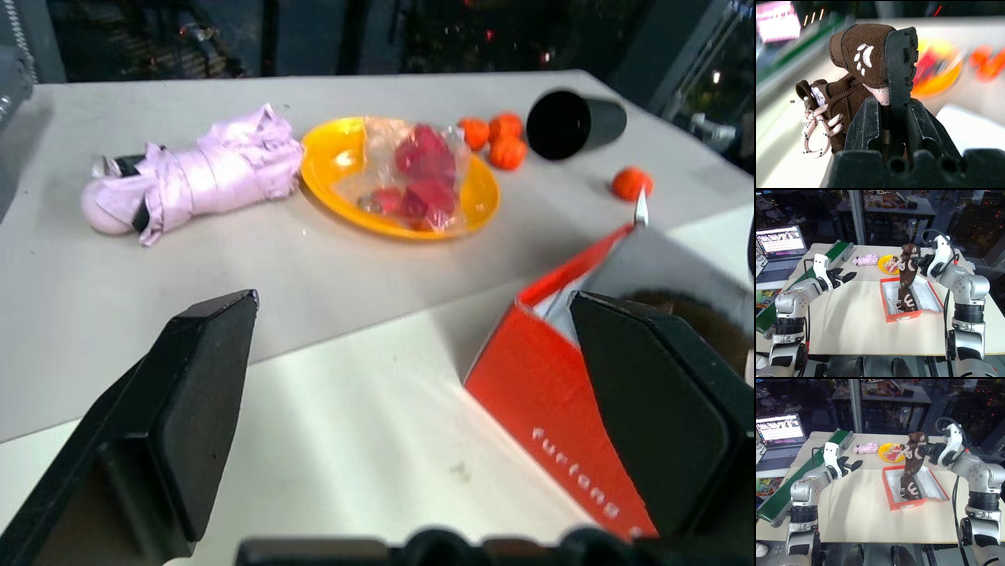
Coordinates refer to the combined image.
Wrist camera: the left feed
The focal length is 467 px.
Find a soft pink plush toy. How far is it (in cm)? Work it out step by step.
Position in the image: (200, 178)
Opposite edges: (86, 218), (298, 142)
Size in the image = √((298 − 86)² + (218 − 142)²) = 225 px
Real size ≈ 16.5 cm
Depth = focal length × real size ÷ size in the image = 467 × 16.5 ÷ 225 = 34.2 cm
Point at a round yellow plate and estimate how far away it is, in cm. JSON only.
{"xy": [339, 173], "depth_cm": 43.7}
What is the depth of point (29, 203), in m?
0.341
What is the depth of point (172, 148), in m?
0.422
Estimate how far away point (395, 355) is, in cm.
30.5
